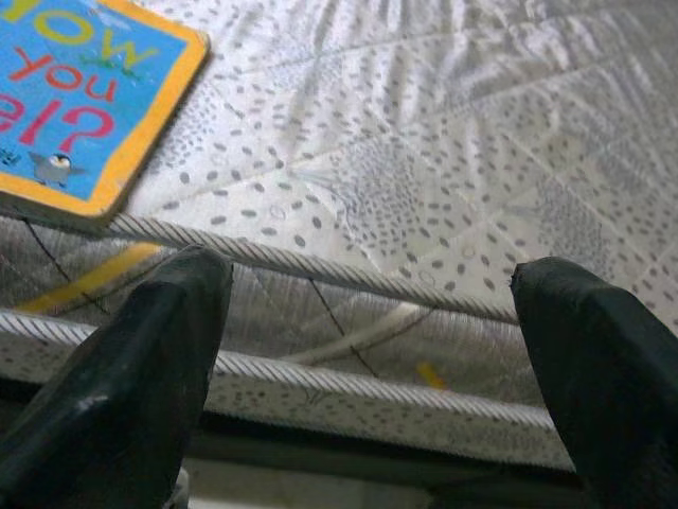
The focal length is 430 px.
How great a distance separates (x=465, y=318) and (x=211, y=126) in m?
0.199

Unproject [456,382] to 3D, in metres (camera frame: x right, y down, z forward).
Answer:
(0.075, 0.084, 0.275)

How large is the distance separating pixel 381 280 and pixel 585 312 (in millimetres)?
171

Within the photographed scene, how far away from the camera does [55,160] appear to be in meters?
0.216

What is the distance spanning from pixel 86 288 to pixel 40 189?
53mm

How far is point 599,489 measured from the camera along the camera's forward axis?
2.78 inches

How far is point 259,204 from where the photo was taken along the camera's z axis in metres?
0.252

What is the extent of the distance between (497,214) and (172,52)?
252 millimetres

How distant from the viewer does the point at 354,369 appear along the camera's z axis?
0.265 meters

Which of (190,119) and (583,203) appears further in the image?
(583,203)

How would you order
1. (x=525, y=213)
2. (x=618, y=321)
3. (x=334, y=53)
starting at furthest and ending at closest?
1. (x=334, y=53)
2. (x=525, y=213)
3. (x=618, y=321)

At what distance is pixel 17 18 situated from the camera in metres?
0.255

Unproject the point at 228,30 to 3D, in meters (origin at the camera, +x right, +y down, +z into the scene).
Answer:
(-0.087, -0.175, 0.341)

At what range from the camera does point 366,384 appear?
27.4 centimetres

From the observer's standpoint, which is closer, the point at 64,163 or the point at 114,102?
the point at 64,163

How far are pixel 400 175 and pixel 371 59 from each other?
0.137 m

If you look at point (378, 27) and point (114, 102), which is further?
point (378, 27)

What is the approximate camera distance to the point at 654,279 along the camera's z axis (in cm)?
32.0

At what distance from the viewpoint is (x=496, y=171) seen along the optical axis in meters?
0.337

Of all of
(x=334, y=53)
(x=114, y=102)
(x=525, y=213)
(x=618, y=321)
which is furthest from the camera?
(x=334, y=53)

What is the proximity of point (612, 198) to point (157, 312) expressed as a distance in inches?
15.71

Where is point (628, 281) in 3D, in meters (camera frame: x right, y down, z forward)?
(0.210, 0.023, 0.310)

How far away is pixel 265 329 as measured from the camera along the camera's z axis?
0.245 meters
